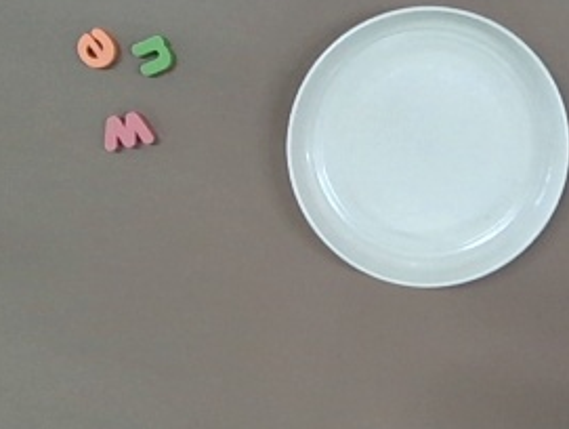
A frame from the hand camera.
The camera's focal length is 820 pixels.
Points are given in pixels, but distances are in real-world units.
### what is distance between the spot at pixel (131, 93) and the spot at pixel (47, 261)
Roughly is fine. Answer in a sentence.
The spot at pixel (47, 261) lies at a distance from the spot at pixel (131, 93) of about 147mm.

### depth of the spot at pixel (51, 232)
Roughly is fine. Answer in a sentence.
Along the camera's viewing axis, the spot at pixel (51, 232) is 649mm out.

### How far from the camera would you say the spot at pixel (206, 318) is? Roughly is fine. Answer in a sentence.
The distance between the lens and the spot at pixel (206, 318) is 646mm.

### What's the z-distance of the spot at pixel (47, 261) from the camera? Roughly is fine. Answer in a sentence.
The spot at pixel (47, 261) lies at roughly 656mm from the camera.

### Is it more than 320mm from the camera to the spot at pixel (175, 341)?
Yep.

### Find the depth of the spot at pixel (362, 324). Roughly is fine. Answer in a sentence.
The spot at pixel (362, 324) lies at roughly 625mm from the camera.

